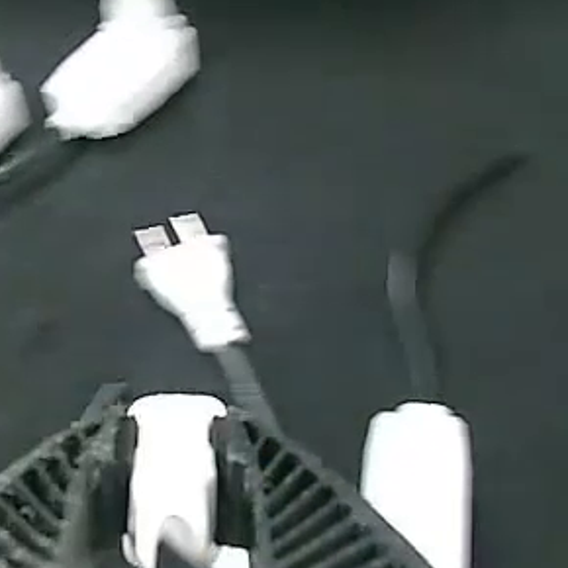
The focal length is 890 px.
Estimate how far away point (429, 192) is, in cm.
29.0
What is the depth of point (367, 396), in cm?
25.2
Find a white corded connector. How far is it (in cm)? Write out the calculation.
Pixel: (138, 57)
Edges: (94, 31), (195, 73)
Size in pixels = sqrt((195 - 94)^2 + (73 - 31)^2) = 109 px
Actual size ≈ 4.0 cm
Distance = focal length * actual size / size in pixels = 890 * 4.0 / 109 = 32.7 cm
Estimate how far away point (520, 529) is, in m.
0.226
